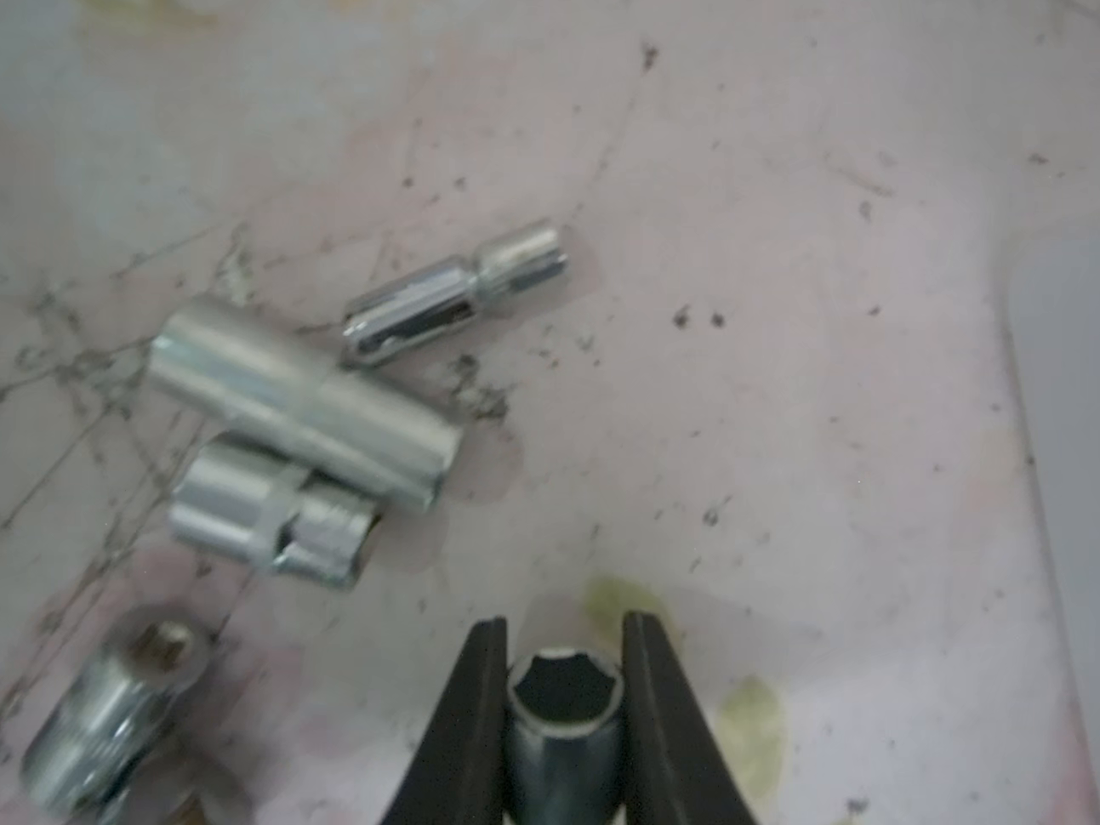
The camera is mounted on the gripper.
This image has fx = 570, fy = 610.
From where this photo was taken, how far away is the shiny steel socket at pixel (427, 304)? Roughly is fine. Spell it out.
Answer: four inches
